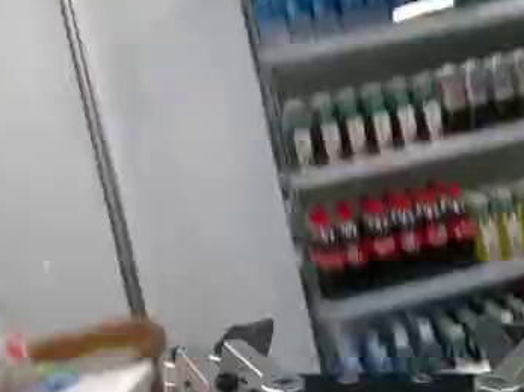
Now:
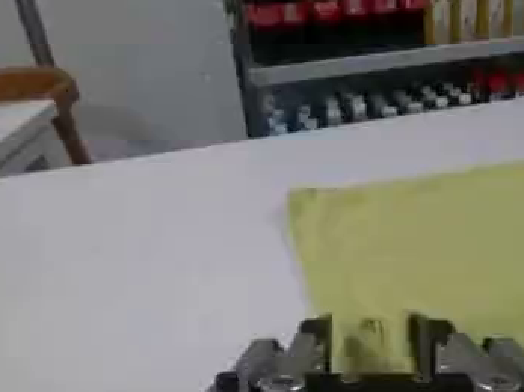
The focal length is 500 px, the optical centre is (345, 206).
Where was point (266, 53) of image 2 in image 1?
[333, 288]
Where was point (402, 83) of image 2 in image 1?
[463, 299]
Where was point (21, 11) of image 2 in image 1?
[124, 270]
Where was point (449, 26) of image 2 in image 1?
[499, 246]
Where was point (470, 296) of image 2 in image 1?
out of view
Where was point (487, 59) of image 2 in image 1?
out of view
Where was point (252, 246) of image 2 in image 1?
out of view
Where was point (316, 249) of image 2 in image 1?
out of view
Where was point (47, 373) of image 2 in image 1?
out of view
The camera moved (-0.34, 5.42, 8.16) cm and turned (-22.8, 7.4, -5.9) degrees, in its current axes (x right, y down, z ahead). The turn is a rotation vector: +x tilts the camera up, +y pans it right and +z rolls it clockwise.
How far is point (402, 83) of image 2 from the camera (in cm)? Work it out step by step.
Match in image 1: (463, 299)
Lens distortion: small
Corrected for the turn = (463, 299) rotated by (22.8, -7.4, 5.9) degrees = (396, 106)
Parallax in y = 106 - 83 = 23 px
Pixels from centre = 106 - 206 = -100 px
Depth = (focal length × move down - pixels from centre × move ahead) / parallax = (500 × 5.42 - (-100) × 8.16) / 23 = (2710 - (-816)) / 23 = 3526 / 23 = 153.3 cm
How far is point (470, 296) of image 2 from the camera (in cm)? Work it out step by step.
Match in image 1: out of view, so can't triangulate
Depth ≈ 27.2 cm
